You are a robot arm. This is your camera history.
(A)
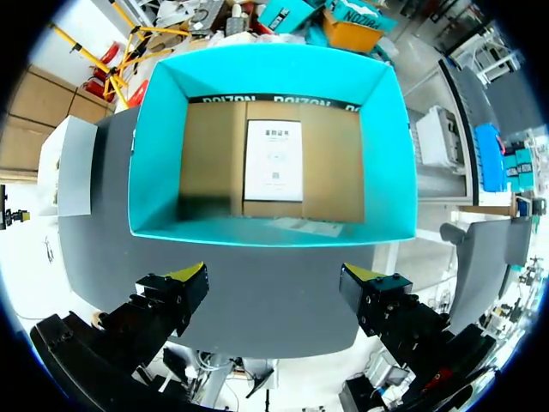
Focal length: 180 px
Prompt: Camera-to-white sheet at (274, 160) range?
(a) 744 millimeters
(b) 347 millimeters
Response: (b)

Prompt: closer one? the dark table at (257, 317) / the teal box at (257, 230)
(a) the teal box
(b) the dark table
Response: (a)

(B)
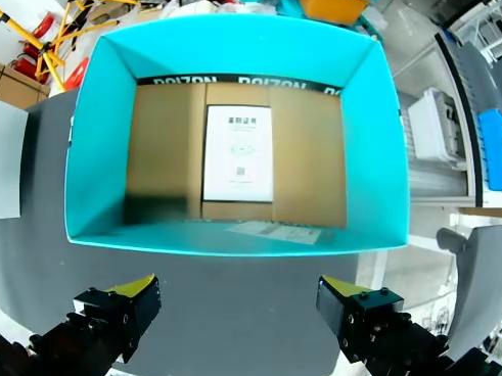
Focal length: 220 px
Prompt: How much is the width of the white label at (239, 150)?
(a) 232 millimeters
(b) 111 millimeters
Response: (b)

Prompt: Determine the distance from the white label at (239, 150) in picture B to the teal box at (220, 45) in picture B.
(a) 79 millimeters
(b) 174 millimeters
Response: (b)

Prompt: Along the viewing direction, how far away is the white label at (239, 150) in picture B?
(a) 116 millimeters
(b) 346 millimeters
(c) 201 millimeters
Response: (b)

